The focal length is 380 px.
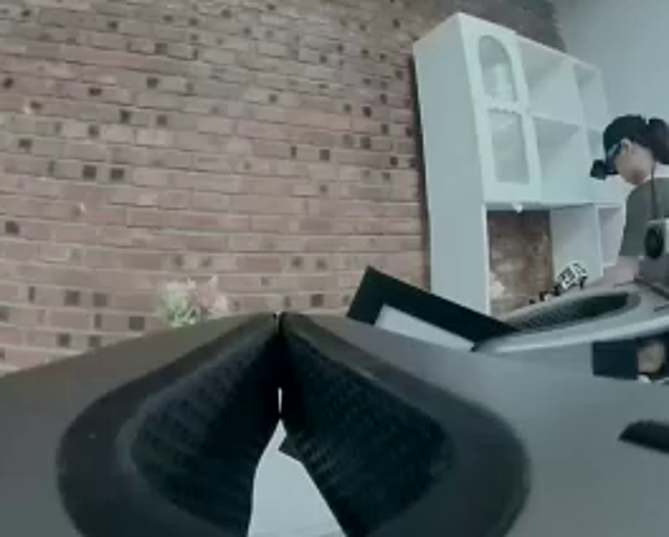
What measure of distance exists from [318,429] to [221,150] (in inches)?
45.78

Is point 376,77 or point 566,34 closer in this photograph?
point 376,77

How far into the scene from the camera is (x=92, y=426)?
5.8cm

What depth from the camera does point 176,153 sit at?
1.068 m

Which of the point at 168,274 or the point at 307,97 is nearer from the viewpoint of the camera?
the point at 168,274

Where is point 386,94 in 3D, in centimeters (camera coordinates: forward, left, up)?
(142.2, -22.3, 67.5)

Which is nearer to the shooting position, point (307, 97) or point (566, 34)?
point (307, 97)

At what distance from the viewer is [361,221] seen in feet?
4.543

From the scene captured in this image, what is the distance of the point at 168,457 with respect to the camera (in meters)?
0.071

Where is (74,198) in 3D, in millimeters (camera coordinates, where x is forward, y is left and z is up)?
(943, 735, 155)

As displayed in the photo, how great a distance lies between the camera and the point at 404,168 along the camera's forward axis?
4.815 feet

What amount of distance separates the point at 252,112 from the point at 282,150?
166mm

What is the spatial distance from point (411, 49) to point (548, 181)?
2.644 ft

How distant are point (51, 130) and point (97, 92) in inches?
7.18

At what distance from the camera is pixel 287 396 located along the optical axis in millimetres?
115

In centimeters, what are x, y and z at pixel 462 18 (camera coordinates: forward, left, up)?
(117.7, -50.3, 86.9)

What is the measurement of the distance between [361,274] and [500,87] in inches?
33.50

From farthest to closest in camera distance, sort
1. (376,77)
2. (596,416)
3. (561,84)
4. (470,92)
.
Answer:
(561,84) → (376,77) → (470,92) → (596,416)

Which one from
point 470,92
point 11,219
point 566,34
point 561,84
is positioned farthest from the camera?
point 566,34

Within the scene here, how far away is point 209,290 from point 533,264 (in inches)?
58.56

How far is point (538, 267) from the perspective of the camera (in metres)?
1.787

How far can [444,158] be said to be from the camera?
1.340 metres

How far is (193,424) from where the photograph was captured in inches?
3.11
